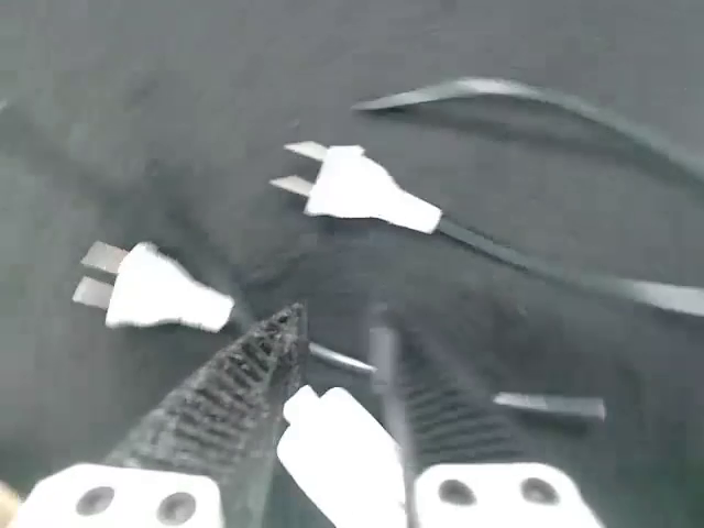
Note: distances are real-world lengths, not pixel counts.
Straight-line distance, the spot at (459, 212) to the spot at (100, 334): 13.7 centimeters.
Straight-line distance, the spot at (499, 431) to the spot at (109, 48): 17.9 centimeters.
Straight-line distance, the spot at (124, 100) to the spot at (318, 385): 12.3 centimeters.
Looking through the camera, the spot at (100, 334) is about 18.4 centimeters away.
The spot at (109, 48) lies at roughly 18.0 centimeters from the camera.
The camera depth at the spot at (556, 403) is 17.3 centimeters.
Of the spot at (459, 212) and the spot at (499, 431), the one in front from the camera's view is the spot at (499, 431).
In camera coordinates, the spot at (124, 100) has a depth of 18.0 centimeters.
